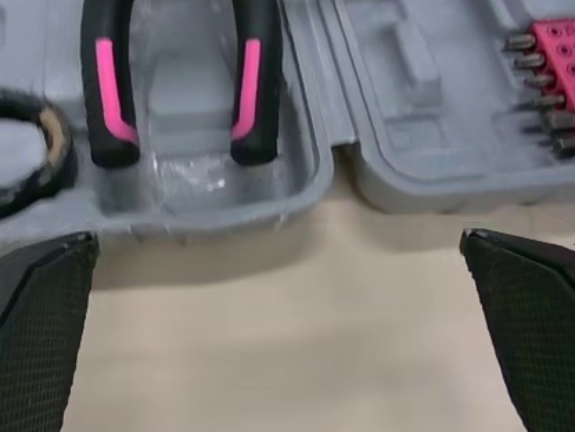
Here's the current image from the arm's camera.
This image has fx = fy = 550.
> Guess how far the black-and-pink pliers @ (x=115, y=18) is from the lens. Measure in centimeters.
That's 13.4 cm.
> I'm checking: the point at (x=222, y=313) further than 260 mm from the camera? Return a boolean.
False
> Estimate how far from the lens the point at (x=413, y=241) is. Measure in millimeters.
Estimated at 157 mm.
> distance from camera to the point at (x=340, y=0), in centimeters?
Approximately 17.7 cm.
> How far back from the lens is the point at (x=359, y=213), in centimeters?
It's roughly 15.8 cm from the lens.
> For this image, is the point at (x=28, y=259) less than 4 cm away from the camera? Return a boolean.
False
